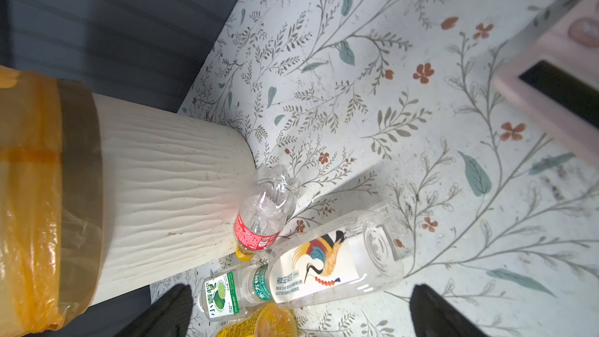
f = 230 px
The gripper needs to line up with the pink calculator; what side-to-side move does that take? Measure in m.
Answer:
right: 0.15
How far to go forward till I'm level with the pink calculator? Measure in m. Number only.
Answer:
0.07
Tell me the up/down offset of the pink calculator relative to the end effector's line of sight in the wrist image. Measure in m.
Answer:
up: 0.07
